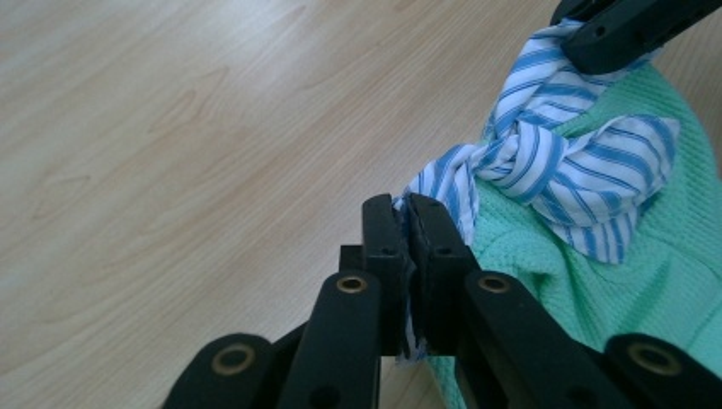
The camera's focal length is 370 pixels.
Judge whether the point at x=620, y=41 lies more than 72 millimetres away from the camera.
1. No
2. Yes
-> 2. Yes
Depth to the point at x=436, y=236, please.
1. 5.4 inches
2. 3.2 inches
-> 2. 3.2 inches
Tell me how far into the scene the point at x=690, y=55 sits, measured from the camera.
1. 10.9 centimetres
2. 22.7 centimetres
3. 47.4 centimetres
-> 2. 22.7 centimetres
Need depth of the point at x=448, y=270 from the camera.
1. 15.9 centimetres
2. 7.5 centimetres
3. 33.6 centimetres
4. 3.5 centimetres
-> 2. 7.5 centimetres
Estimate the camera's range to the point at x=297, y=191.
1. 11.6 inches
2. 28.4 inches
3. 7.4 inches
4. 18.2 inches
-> 3. 7.4 inches
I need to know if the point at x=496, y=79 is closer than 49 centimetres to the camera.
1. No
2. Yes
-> 2. Yes
